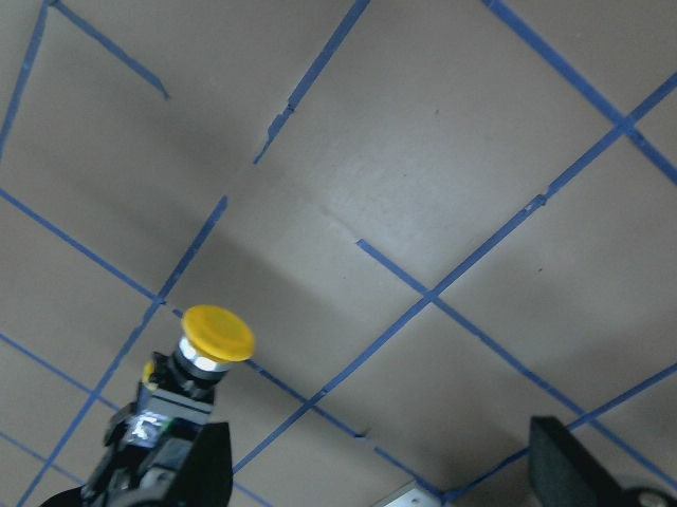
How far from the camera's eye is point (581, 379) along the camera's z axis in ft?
1.842

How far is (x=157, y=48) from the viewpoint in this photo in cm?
46.4

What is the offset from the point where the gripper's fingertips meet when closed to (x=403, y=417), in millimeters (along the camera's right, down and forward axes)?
(70, 157, 482)

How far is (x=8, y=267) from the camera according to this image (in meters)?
0.638

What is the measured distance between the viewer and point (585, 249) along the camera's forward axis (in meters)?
0.484

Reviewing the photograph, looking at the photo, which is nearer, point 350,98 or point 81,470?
point 350,98

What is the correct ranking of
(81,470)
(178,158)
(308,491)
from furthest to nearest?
(81,470)
(308,491)
(178,158)

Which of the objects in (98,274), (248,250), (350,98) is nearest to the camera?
(350,98)

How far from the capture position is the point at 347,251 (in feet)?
1.754

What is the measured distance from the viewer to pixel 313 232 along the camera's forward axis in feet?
1.741

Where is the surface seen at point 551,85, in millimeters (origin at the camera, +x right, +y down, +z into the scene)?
(179, -144, 418)

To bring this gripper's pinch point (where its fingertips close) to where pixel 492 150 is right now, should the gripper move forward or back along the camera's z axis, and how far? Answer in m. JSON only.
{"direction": "forward", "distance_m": 0.294}

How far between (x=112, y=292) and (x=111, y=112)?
9.29 inches

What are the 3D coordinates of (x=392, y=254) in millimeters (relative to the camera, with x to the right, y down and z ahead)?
(56, 0, 526)

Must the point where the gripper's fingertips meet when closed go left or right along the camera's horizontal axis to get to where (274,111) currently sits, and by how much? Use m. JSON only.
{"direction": "left", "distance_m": 0.075}

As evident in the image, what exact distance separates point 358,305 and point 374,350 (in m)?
0.067

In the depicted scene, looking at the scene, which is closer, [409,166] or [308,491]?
[409,166]

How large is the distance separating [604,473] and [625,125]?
1.299 ft

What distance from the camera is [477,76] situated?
42.5cm

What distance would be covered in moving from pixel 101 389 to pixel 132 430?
1.182ft

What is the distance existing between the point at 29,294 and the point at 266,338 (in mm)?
330

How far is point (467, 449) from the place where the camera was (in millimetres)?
649

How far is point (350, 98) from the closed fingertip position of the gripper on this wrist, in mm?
356

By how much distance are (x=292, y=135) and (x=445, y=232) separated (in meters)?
0.182

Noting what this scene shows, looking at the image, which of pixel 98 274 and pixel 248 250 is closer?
pixel 248 250

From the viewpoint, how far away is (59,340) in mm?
691

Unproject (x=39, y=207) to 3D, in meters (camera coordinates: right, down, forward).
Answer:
(-0.357, -0.055, 0.582)
